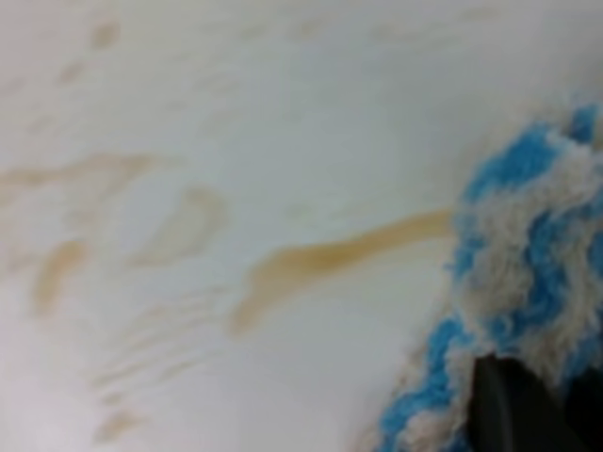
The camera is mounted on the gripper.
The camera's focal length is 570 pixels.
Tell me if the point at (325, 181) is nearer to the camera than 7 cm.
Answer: no
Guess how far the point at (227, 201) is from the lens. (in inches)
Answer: About 4.6 in from the camera.
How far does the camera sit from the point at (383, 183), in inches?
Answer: Around 4.4 in.
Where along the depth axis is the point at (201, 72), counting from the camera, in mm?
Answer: Somewhere near 114 mm.
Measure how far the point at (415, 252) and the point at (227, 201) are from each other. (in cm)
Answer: It's about 3.9 cm.
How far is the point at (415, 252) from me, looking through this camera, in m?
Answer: That's 0.114 m.
